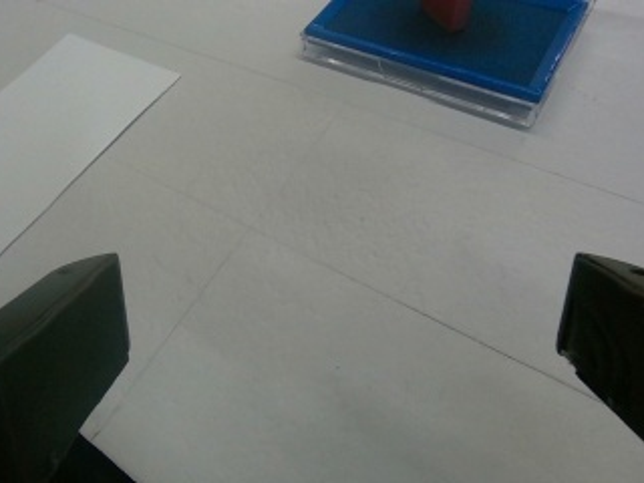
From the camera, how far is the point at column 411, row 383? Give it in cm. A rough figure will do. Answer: 17 cm
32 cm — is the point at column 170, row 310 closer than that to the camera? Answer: yep
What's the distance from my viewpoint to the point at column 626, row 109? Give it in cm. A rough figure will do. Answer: 22 cm
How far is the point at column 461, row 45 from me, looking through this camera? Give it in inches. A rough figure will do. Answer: 9 in
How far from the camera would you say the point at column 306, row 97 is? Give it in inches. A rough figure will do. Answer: 10 in
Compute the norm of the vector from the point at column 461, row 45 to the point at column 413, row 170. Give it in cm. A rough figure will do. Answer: 8 cm
